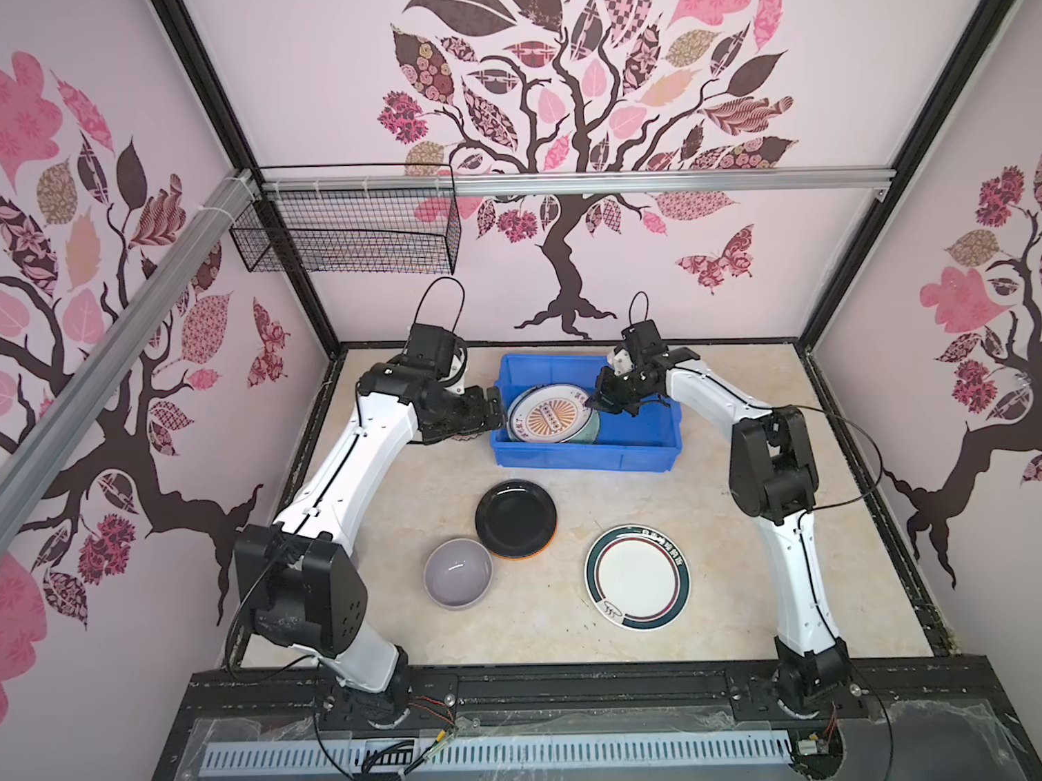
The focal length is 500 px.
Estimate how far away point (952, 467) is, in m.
0.845
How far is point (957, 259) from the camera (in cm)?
82.8
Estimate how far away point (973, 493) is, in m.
0.807
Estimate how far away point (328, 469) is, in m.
0.491
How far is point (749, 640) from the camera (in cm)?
81.7
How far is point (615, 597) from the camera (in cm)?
84.4
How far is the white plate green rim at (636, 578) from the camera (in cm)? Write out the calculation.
Endpoints: (598, 616), (675, 539)
Actual span ≈ 19.1 cm
Span in the image = sqrt((675 - 598)^2 + (616 - 539)^2) = 109 px
Distance = focal length * actual span / span in the image = 500 * 19.1 / 109 = 87.6 cm
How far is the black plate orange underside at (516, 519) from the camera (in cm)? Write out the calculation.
Endpoints: (486, 489), (546, 549)
Actual span ≈ 15.6 cm
Span in the image = sqrt((546 - 486)^2 + (549 - 489)^2) = 85 px
Distance = focal length * actual span / span in the image = 500 * 15.6 / 85 = 91.8 cm
